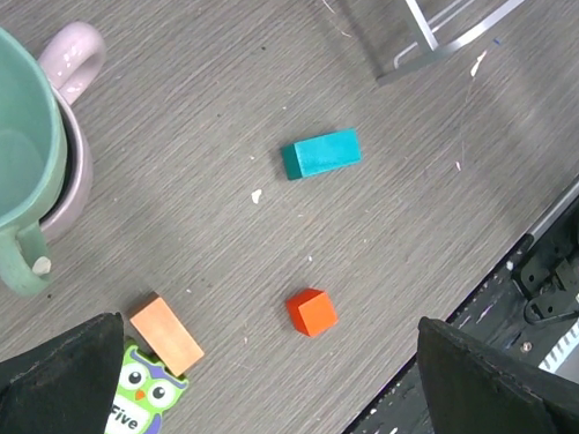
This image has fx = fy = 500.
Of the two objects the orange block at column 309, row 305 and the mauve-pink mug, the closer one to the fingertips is the mauve-pink mug.
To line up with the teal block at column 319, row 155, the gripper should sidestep right.
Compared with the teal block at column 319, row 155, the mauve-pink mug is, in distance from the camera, closer.
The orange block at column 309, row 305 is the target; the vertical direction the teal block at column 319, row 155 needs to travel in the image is down.
